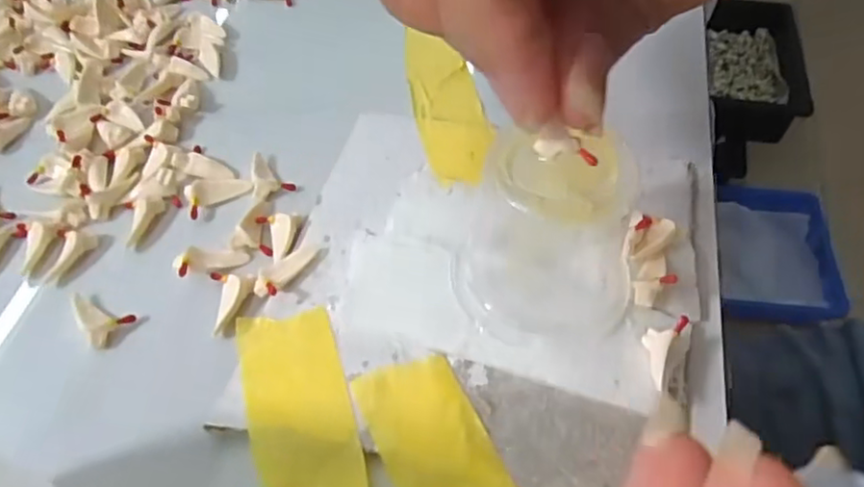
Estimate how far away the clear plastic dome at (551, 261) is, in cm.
14.1
